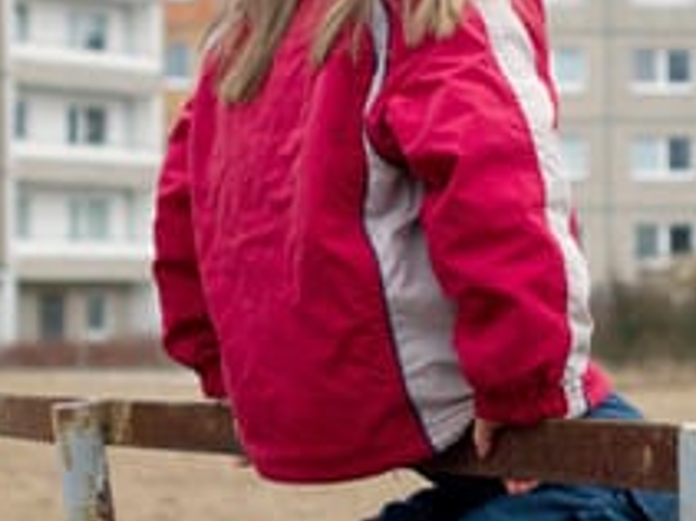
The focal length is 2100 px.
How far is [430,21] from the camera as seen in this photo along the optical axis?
2.46 meters

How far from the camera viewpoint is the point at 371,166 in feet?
8.24

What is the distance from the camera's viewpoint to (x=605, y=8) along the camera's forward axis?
208 ft

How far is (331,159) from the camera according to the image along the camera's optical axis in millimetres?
2512

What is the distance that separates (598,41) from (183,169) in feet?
202

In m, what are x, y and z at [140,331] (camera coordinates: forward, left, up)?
(60.45, 5.98, -2.05)

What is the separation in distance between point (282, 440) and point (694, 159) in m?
62.8

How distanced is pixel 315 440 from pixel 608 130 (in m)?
61.8

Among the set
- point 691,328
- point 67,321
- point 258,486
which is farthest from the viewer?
point 67,321

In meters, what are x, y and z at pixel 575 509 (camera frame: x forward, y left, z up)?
(2.60, -0.27, -0.30)

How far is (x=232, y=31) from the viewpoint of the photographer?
2807mm

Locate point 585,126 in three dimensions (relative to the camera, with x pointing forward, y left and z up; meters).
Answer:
(63.31, -7.04, 3.99)

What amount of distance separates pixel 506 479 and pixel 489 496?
0.49 feet

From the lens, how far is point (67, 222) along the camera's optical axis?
60385mm

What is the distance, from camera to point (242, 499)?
48.6 ft

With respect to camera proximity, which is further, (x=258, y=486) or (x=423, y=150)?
(x=258, y=486)

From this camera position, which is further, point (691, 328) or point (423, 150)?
point (691, 328)

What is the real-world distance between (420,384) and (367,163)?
269mm

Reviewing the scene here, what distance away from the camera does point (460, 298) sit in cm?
236

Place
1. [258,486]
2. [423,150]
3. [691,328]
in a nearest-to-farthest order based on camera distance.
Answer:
1. [423,150]
2. [258,486]
3. [691,328]

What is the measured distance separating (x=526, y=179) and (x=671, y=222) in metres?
62.7

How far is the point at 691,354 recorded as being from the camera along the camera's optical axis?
39.8 meters
